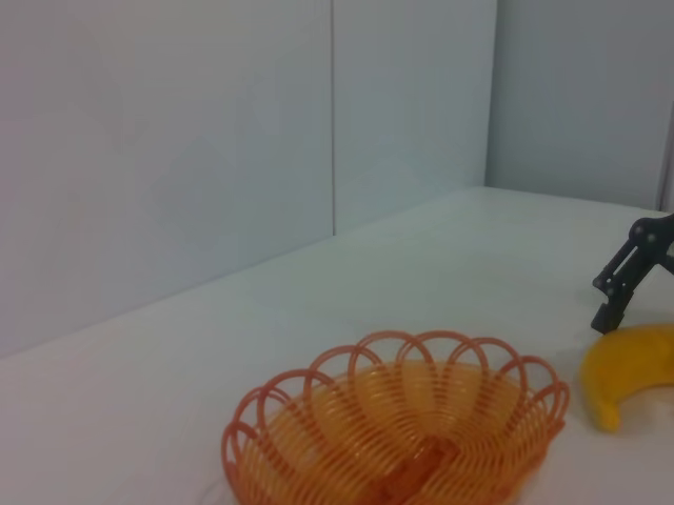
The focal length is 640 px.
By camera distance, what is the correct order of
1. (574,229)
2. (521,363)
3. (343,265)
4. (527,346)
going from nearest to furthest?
1. (521,363)
2. (527,346)
3. (343,265)
4. (574,229)

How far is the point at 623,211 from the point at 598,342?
1.445ft

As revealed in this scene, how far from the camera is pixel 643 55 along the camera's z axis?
31.41 inches

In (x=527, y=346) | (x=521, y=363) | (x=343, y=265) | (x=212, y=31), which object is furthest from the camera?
(x=343, y=265)

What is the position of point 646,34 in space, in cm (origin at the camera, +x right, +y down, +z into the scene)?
(38.5, -27.1, 79.0)

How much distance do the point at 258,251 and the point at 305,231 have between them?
6.9cm

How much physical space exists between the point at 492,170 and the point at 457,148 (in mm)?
114

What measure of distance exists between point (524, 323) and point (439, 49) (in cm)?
42.8

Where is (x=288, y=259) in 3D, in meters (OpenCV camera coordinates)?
(-0.042, 0.004, 0.640)

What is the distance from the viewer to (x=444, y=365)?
0.364 meters

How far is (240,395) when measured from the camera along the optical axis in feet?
1.307

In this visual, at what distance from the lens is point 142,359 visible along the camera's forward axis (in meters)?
0.447

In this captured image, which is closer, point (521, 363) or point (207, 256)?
point (521, 363)

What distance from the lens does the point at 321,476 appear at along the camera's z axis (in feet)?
0.986

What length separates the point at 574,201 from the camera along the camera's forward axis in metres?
0.839

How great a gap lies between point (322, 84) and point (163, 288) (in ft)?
0.846

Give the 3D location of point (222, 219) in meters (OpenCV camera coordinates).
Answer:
(-0.097, -0.033, 0.579)

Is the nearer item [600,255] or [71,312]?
[71,312]

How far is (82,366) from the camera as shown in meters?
0.438

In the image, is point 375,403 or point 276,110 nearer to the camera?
point 375,403

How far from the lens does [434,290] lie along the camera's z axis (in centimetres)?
55.3

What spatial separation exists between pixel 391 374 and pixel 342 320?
14.5 cm

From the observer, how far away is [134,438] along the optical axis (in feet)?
1.176
